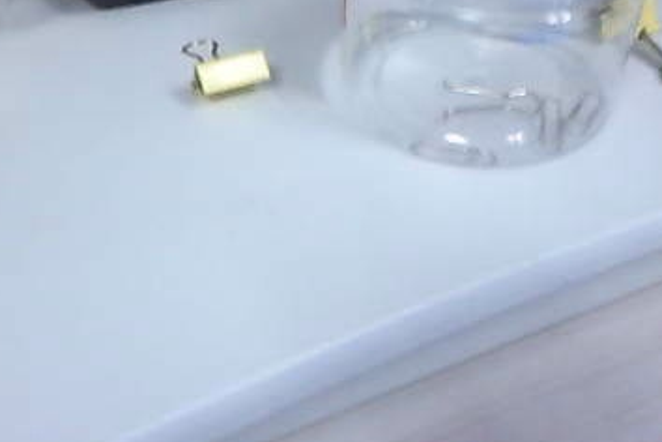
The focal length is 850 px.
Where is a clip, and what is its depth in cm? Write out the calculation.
Location: (227, 75)
Edges: (195, 71), (262, 54)
Apparent size = √((262 - 195)² + (71 - 54)²) = 69 px
Real size ≈ 2.5 cm
Distance = focal length · real size / apparent size = 850 · 2.5 / 69 = 30.8 cm
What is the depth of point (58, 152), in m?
0.283
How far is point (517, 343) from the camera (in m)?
0.297
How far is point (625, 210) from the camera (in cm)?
26.4
